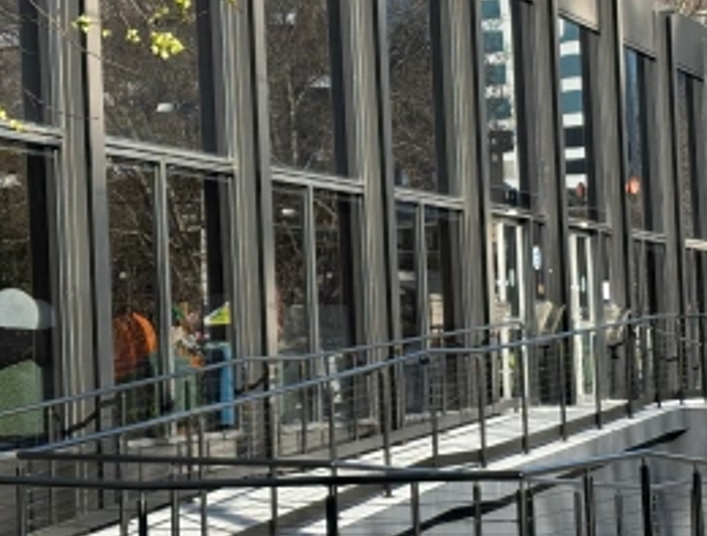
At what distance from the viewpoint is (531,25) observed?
88.0 feet

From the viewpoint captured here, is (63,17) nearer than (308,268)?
Yes

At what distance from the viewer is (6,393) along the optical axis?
15.4 metres

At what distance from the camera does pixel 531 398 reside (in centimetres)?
2373

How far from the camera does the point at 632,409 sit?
21577 millimetres

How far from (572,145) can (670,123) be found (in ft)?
14.0

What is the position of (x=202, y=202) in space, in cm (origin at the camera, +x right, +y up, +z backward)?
(-128, 55, -1832)

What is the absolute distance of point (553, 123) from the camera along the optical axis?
26.9 metres

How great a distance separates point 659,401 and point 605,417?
6.26 ft

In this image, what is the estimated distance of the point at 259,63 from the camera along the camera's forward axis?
19.2 m

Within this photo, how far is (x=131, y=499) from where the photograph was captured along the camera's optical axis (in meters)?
14.2

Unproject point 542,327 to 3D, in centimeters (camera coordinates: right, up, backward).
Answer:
(227, -72, -2591)

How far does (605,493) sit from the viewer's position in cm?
1805

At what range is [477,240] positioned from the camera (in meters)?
24.0

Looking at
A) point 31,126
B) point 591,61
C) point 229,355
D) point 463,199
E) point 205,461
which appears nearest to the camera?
point 205,461

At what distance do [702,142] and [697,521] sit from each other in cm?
2362

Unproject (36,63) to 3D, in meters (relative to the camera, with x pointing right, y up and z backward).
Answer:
(-2.32, 1.50, -15.94)

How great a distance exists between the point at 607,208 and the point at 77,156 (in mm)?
14089

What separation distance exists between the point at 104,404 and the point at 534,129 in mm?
11304

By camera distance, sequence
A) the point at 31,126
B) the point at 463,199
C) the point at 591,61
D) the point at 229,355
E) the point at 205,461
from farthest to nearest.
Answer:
the point at 591,61 → the point at 463,199 → the point at 229,355 → the point at 31,126 → the point at 205,461

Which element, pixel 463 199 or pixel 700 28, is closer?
pixel 463 199

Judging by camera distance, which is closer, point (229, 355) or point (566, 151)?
point (229, 355)

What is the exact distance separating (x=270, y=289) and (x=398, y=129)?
3987 millimetres
